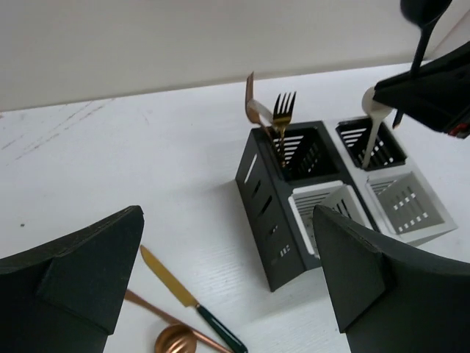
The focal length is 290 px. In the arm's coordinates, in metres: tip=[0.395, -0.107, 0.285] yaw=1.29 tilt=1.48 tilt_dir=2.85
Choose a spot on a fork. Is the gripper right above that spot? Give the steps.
Fork: at (283, 110)
Where the gripper would land: (199, 306)
Error right in the image: about 0.077 m
Error up in the image: about 0.185 m
Image right, in the arm's axes = (cos(yaw), sin(yaw)) = (cos(1.29), sin(1.29)) = (0.277, 0.961)
Image up, in the arm's axes = (-sin(yaw), cos(yaw)) = (-0.961, 0.277)
Move = error right * image right + error up * image up = 0.077 * (0.277, 0.961) + 0.185 * (-0.961, 0.277) = (-0.156, 0.125) m
Target = tip + move = (0.395, -0.107) + (-0.156, 0.125) = (0.239, 0.018) m
Distance to move = sqrt((-0.156)^2 + 0.125^2) = 0.200 m
Lined up (within 0.02 m)? 0.200 >= 0.02, so no
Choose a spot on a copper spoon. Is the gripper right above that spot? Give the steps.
Copper spoon: at (177, 338)
Where the gripper would land: (199, 306)
Error right in the image: about -0.023 m
Error up in the image: about -0.039 m
Image right, in the arm's axes = (cos(yaw), sin(yaw)) = (cos(1.29), sin(1.29)) = (0.277, 0.961)
Image up, in the arm's axes = (-sin(yaw), cos(yaw)) = (-0.961, 0.277)
Move = error right * image right + error up * image up = -0.023 * (0.277, 0.961) + (-0.039) * (-0.961, 0.277) = (0.031, -0.033) m
Target = tip + move = (0.395, -0.107) + (0.031, -0.033) = (0.426, -0.140) m
Distance to move = sqrt(0.031^2 + (-0.033)^2) = 0.045 m
Lined up (within 0.02 m)? 0.045 >= 0.02, so no
